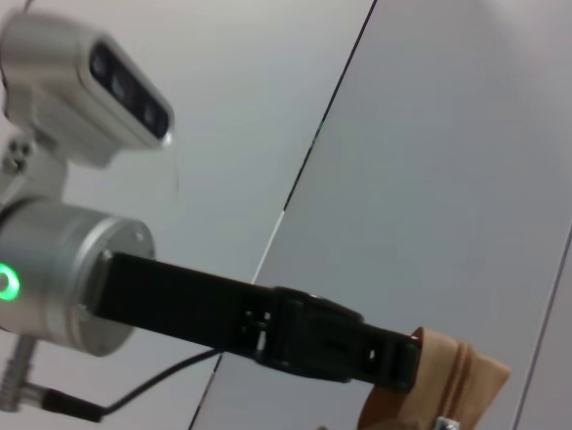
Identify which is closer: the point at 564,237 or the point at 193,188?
the point at 564,237

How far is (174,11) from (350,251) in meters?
0.368

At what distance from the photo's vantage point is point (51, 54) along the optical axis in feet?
0.843

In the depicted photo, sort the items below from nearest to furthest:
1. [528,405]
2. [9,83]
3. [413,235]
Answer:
[9,83]
[528,405]
[413,235]

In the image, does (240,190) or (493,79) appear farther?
(240,190)

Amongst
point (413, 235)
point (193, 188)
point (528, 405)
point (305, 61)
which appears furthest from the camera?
point (305, 61)

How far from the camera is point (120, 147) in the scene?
31.8cm

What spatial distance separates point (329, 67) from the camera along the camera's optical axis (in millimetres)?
892

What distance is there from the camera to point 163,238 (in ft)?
2.418

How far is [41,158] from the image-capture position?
11.56 inches

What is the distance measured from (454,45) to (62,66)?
2.046ft

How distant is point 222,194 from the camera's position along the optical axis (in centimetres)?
78.4

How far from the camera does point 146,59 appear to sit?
71.5 cm

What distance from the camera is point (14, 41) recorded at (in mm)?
259

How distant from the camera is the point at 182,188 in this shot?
29.47 inches

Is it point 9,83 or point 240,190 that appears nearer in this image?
point 9,83

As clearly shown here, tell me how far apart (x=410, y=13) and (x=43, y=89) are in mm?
710

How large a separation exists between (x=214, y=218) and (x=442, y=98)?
0.329 metres

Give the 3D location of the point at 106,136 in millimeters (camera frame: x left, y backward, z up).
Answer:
(93, -308, 41)

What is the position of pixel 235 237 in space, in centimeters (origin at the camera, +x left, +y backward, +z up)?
(6.8, -80.0, -3.1)

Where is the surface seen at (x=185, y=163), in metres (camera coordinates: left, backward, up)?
(0.127, -0.751, 0.065)

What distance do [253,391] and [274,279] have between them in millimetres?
146

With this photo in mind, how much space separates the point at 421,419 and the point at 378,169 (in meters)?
0.506
